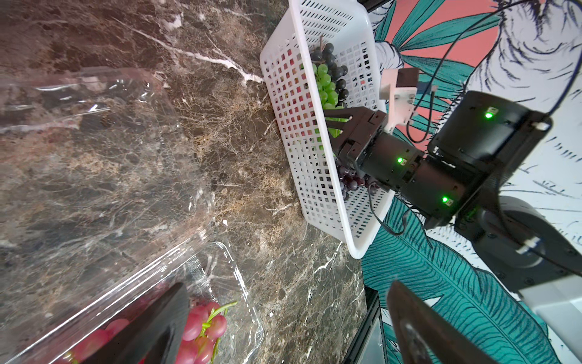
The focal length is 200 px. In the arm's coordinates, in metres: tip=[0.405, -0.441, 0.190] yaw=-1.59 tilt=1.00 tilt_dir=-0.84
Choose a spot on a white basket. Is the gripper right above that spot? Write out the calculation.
White basket: at (338, 20)
Going straight down, the gripper lands at: (160, 248)
Gap right in the picture ≈ 0.214 m
Gap up in the picture ≈ 0.328 m
Picture right, in the arm's axes = (cos(yaw), sin(yaw)) = (cos(-1.59), sin(-1.59)) = (-0.019, -1.000)
Picture up, in the arm's axes = (-sin(yaw), cos(yaw)) = (1.000, -0.019)
Move = gap right × picture right + gap up × picture up = 0.214 × (-0.019, -1.000) + 0.328 × (1.000, -0.019) = (0.324, -0.220) m
Target = tip + move = (0.405, -0.441) + (0.324, -0.220) = (0.729, -0.661) m
Length of the move = √(0.324² + (-0.220)²) = 0.392 m
Lined up (within 0.02 m)? 0.392 ≥ 0.02, so no
